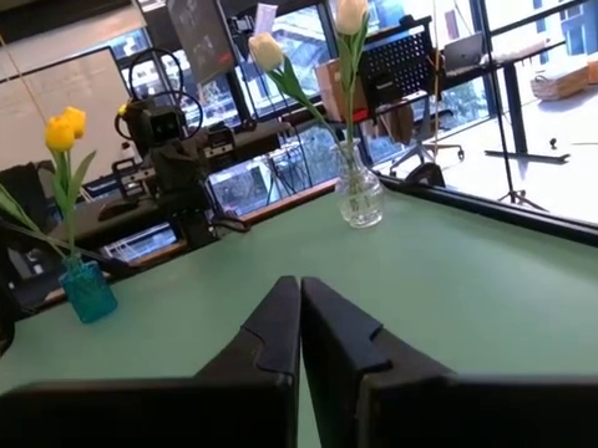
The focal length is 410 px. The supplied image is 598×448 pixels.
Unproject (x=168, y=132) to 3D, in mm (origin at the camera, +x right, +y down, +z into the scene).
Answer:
(-192, -135, 582)

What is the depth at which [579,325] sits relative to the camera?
32.6cm

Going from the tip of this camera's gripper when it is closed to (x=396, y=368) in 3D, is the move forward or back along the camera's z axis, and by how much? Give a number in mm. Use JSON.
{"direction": "back", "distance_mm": 48}

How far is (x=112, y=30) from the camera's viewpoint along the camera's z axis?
2.976 metres

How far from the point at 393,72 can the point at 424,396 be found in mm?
2516

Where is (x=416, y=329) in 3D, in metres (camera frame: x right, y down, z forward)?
(0.107, 0.096, 0.378)

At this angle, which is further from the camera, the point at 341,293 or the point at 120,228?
the point at 120,228

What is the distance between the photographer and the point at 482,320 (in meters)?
0.364

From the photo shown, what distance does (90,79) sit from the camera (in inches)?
106.82

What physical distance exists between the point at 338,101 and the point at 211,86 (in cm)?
116.6

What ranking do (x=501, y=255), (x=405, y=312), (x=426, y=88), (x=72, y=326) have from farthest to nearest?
(x=426, y=88) → (x=72, y=326) → (x=501, y=255) → (x=405, y=312)

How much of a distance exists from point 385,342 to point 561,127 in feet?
13.561

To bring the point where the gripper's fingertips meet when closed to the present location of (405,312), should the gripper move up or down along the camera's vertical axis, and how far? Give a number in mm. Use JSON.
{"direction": "down", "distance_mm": 69}

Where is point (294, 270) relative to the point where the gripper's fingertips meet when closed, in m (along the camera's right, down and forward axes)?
(-0.009, 0.047, 0.459)

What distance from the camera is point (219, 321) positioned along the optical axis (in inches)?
19.62

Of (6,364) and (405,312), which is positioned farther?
(6,364)

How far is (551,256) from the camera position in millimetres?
420

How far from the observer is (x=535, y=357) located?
0.310 meters

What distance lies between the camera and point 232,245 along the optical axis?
2.448ft

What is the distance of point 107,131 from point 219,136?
2583 millimetres

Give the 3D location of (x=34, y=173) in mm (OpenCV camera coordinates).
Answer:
(-1464, -279, 2118)

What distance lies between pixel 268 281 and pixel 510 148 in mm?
3309

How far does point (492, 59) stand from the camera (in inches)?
104.16

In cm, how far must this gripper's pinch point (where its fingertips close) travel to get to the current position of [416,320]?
30.9

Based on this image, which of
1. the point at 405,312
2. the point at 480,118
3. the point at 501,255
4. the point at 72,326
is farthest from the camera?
the point at 480,118

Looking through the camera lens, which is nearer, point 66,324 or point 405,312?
point 405,312

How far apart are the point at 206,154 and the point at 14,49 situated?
10.196 ft
